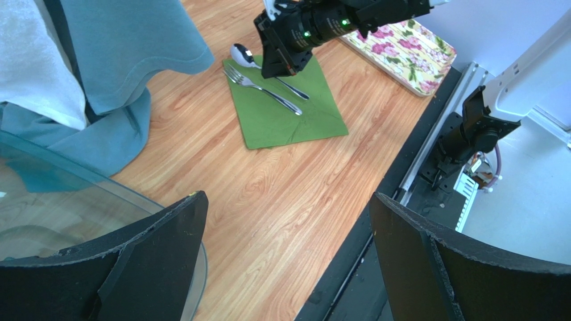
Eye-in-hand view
> is the robot's hand on the left or right of the green paper napkin seen at x=274, y=127 in this shot?
right
> The garment seen at x=130, y=38 is the goal; which way does the fork seen at x=237, y=77 move relative to the camera: farther or closer?
closer
> If the robot picked up the spoon seen at x=241, y=54 and carried it over to the green paper napkin seen at x=274, y=127, would it move up or down in the image?
down
